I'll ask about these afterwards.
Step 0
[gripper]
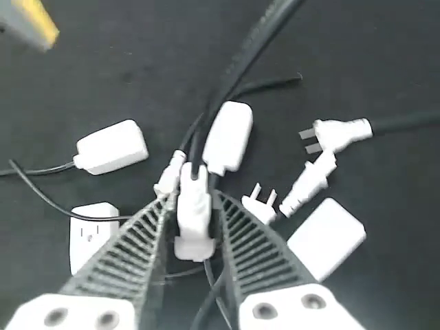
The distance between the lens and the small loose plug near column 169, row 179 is 8.9 inches.
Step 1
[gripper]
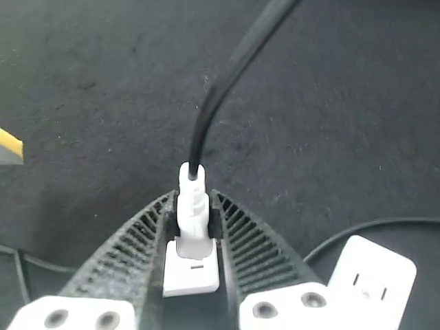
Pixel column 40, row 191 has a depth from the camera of 8.6 inches.
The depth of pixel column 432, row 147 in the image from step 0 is 8.8 inches.
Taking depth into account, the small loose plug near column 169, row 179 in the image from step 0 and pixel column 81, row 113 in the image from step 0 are 4.8 inches apart.
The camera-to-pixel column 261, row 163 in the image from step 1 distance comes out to 8.2 inches.
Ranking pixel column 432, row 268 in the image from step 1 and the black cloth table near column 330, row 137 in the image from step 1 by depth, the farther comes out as the black cloth table near column 330, row 137 in the image from step 1.
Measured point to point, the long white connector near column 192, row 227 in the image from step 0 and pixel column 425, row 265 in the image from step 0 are 6.5 inches apart.
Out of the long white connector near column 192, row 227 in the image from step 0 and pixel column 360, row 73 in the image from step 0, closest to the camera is the long white connector near column 192, row 227 in the image from step 0.
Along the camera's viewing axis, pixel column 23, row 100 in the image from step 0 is 11.9 inches out.
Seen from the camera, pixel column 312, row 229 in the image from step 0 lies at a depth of 7.8 inches.
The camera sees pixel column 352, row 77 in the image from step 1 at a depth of 9.3 inches.
